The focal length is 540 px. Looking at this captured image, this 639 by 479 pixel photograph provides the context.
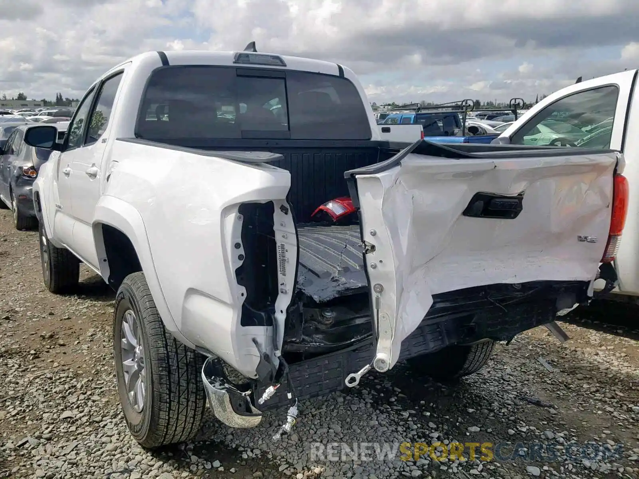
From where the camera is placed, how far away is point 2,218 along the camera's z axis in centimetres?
991

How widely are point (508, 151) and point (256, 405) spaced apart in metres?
1.64

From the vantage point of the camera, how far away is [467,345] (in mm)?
3379

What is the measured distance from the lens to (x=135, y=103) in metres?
3.34

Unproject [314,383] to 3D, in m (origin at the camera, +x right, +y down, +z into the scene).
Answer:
(-0.02, 0.59, 2.21)

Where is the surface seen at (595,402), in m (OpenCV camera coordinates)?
(1.76, 1.04, 3.43)

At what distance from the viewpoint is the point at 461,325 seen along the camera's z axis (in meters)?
2.64

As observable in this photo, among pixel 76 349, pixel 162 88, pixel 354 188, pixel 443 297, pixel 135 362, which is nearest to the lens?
pixel 354 188

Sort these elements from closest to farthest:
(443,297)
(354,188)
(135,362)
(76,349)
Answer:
(354,188) → (443,297) → (135,362) → (76,349)

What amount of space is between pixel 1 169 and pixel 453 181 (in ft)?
32.1

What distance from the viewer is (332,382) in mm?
2240

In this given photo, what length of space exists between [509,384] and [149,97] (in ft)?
10.0

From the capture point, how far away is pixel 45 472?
2684 millimetres

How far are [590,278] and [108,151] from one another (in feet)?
9.22

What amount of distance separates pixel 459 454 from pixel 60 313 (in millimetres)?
3774

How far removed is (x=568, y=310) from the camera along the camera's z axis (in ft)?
9.25

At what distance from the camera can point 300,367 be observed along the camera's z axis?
7.14ft

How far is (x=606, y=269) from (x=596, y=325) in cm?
205

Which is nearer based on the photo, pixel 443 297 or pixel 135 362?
pixel 443 297

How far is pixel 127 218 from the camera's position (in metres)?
2.66

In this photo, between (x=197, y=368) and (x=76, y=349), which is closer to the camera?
(x=197, y=368)

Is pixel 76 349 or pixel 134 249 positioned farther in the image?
pixel 76 349

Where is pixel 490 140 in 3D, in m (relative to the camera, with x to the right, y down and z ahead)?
(3.31, -1.92, 10.35)
